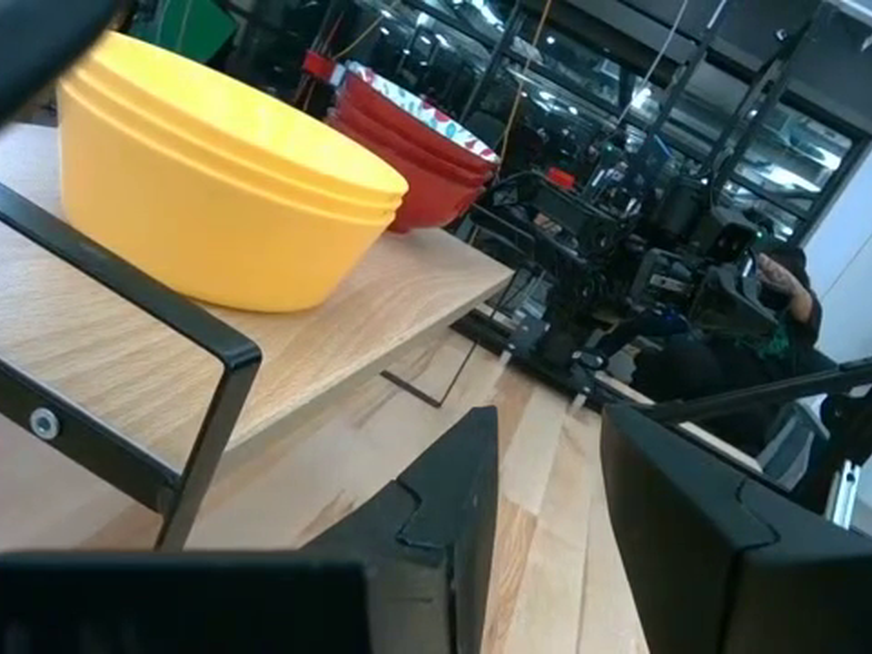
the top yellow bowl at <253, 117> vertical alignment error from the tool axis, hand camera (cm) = 5.6 up
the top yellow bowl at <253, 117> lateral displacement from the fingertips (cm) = 11.5 to the left
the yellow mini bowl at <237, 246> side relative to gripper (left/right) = left
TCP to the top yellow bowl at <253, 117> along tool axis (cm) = 16.4
